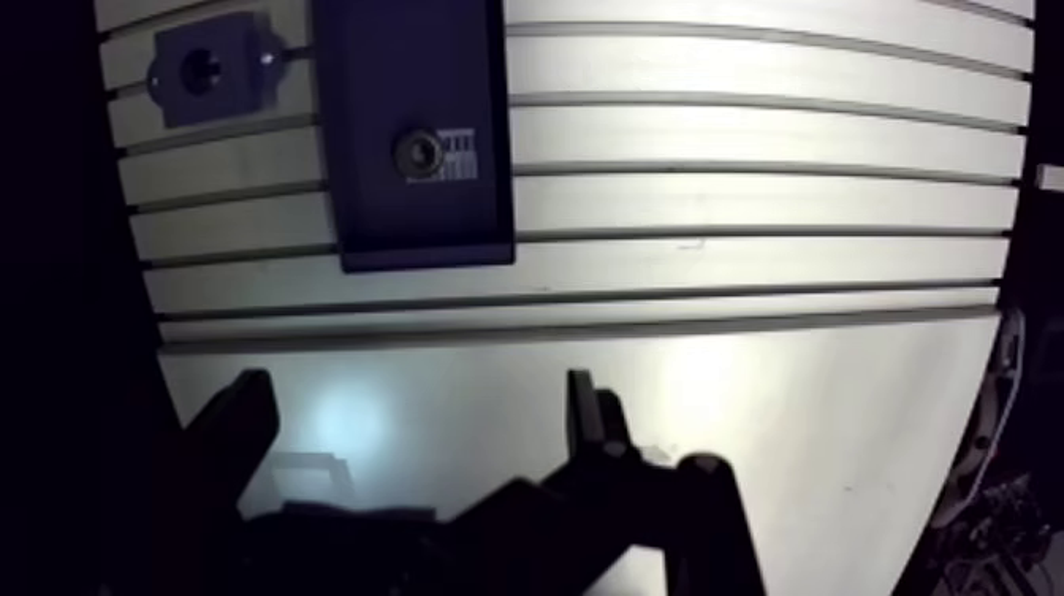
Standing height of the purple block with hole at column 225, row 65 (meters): 0.03
